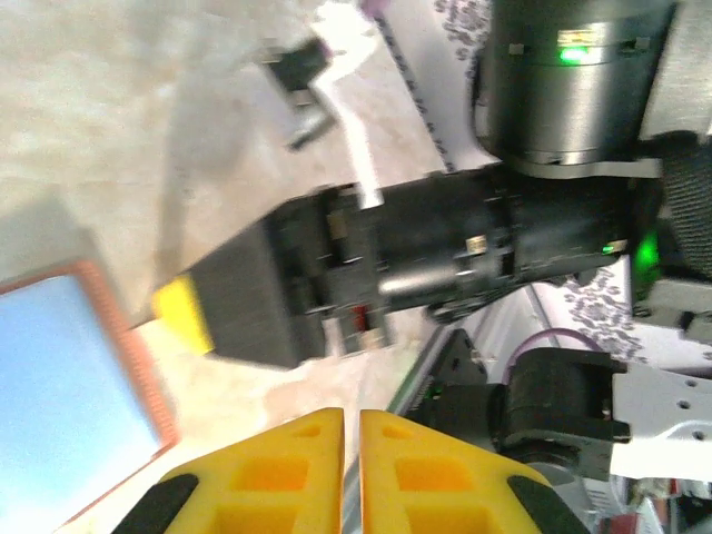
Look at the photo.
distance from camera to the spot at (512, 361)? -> About 0.532 m
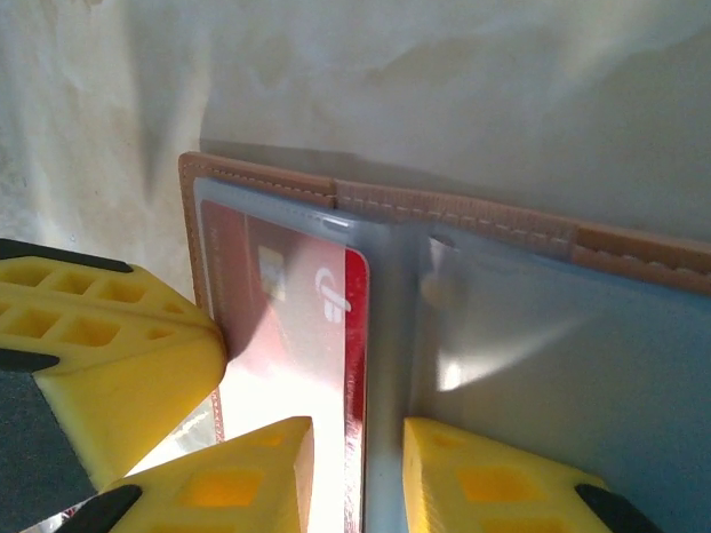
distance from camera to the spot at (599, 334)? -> About 0.063 m
